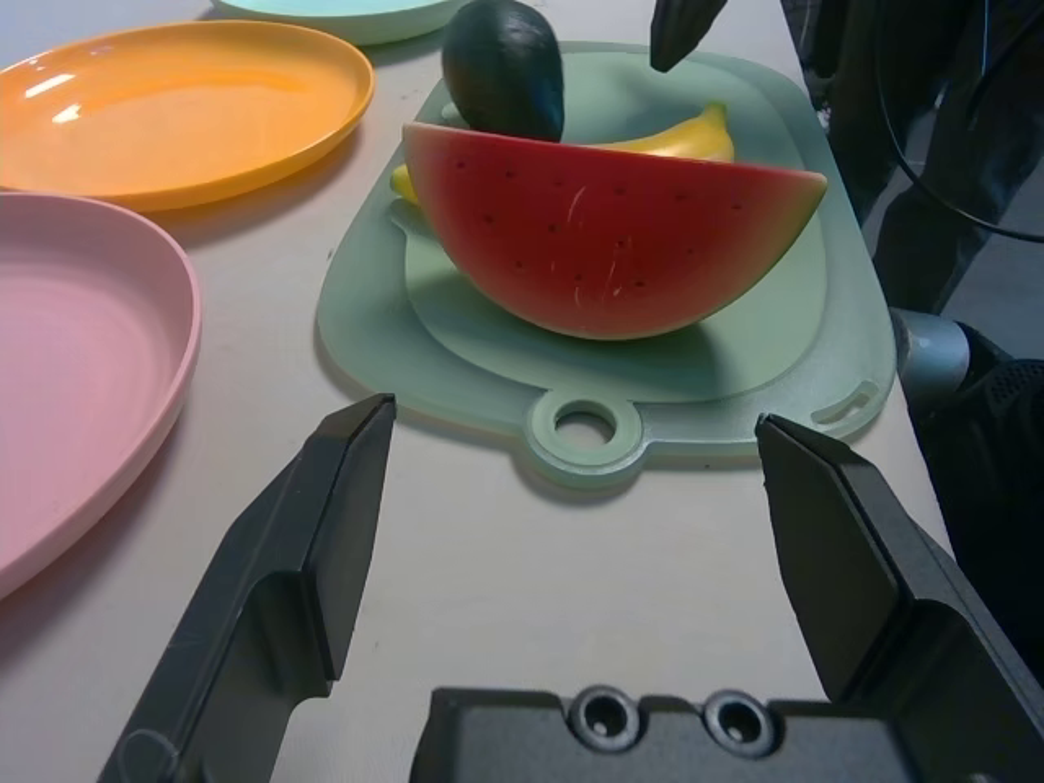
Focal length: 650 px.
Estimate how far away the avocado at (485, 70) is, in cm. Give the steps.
True size ≈ 5.3 cm
Endpoints: (444, 70), (561, 70)
Size in the image = 561 − 444 = 117 px
Distance from the camera = focal length × true size ÷ size in the image = 650 × 5.3 ÷ 117 = 29.4 cm
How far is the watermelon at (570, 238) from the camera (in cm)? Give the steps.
True size ≈ 11.6 cm
Endpoints: (429, 221), (772, 264)
Size in the image = √((772 − 429)² + (264 − 221)²) = 346 px
Distance from the camera = focal length × true size ÷ size in the image = 650 × 11.6 ÷ 346 = 21.8 cm
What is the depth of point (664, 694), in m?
0.158
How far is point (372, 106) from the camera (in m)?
0.384
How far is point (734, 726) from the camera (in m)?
0.060
